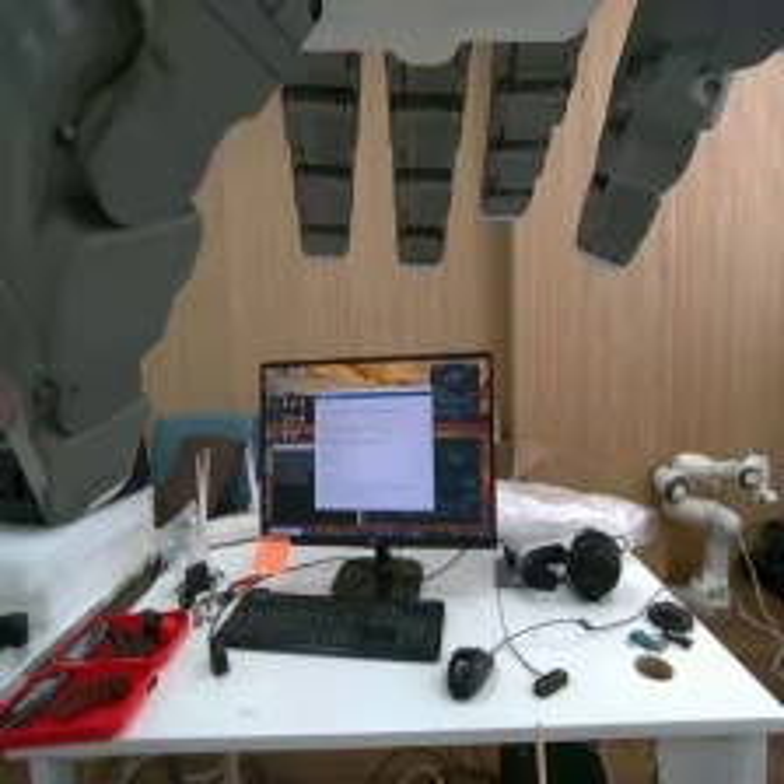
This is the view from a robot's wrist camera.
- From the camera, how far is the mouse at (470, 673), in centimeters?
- 76.7 centimeters.
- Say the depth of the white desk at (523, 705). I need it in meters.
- 0.741 meters.
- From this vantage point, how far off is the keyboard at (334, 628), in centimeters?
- 91.9 centimeters.
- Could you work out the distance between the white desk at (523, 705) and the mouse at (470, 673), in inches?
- 3.4 inches.
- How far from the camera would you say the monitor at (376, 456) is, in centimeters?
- 106.7 centimeters.
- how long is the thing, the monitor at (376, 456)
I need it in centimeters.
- 51.4 centimeters.
